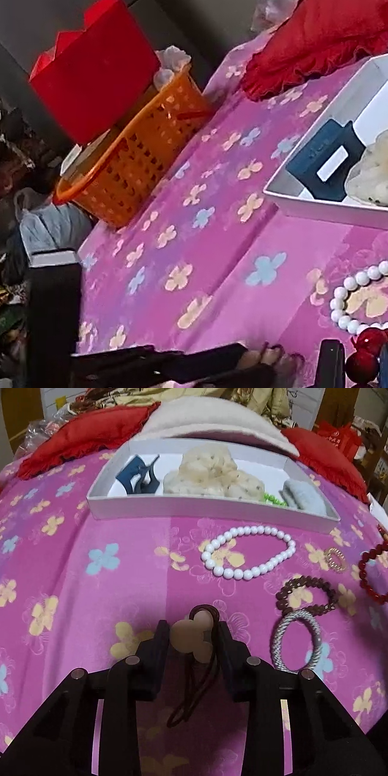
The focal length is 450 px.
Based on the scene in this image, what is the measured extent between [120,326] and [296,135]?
0.313 m

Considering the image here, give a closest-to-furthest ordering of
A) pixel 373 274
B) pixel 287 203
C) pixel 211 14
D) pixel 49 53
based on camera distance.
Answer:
pixel 373 274
pixel 287 203
pixel 49 53
pixel 211 14

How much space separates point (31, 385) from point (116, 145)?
0.537 m

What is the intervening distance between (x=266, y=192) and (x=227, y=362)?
0.172 m

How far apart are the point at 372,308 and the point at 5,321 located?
1394 millimetres

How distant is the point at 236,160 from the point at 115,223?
0.267 meters

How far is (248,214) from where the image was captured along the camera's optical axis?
0.482 metres

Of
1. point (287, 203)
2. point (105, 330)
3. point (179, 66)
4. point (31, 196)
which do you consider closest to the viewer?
point (287, 203)

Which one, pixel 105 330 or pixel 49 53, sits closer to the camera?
pixel 105 330

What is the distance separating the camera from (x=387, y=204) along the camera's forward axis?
0.948 feet

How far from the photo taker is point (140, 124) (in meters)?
0.740

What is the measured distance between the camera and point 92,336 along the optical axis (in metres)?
0.581

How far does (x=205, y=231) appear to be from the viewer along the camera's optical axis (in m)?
0.529

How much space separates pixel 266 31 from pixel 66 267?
102.3 cm

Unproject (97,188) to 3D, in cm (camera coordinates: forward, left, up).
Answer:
(71.7, 15.8, 1.1)

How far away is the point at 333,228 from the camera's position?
0.355m

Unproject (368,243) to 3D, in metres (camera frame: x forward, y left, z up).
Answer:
(0.311, -0.127, -0.037)

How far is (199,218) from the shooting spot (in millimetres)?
572

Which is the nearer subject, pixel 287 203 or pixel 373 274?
pixel 373 274

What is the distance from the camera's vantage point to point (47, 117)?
5.213 feet

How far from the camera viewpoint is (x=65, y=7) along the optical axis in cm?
145.7

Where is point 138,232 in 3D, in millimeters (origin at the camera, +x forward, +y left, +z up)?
(698, 87, -58)

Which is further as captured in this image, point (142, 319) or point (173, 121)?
point (173, 121)
